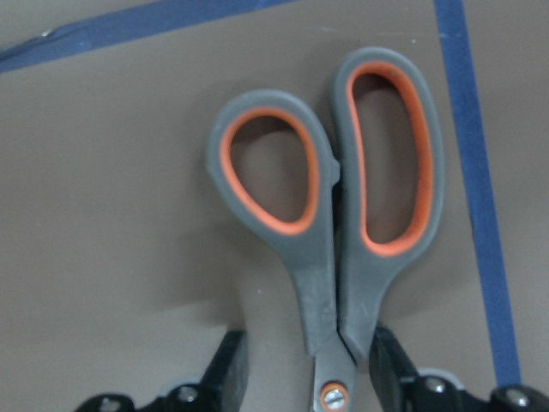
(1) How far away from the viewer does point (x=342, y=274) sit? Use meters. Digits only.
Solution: 0.138
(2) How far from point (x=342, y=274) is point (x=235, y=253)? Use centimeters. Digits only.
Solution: 3.9
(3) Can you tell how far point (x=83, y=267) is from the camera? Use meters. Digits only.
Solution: 0.142
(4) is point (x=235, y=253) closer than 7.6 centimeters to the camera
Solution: no
